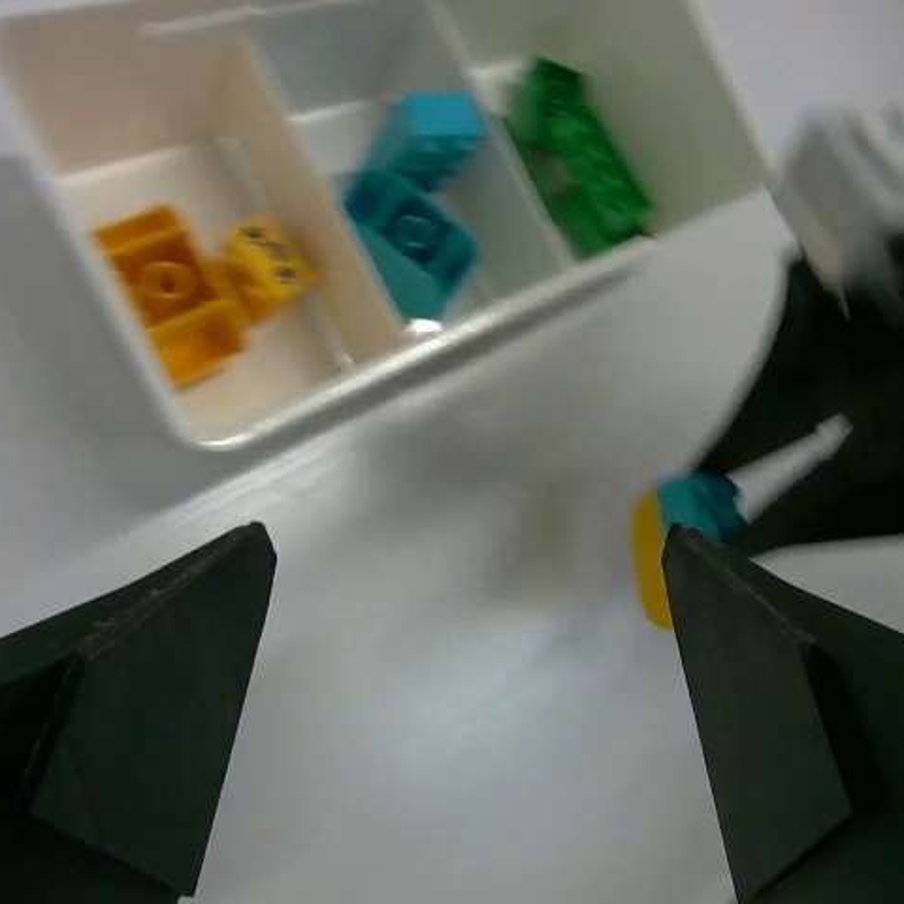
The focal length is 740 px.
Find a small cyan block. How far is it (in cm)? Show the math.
Pixel: (435, 130)
Edge pixels: (407, 176), (458, 90)
Span in pixels = sqrt((458 - 407)**2 + (176 - 90)**2) = 100 px
Actual span ~ 4.0 cm
Depth = focal length * actual span / span in pixels = 740 * 4.0 / 100 = 29.6 cm
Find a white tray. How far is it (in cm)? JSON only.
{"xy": [225, 112], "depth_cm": 30.3}
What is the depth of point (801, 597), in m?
0.102
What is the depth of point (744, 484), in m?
0.416
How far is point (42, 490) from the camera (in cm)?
26.9
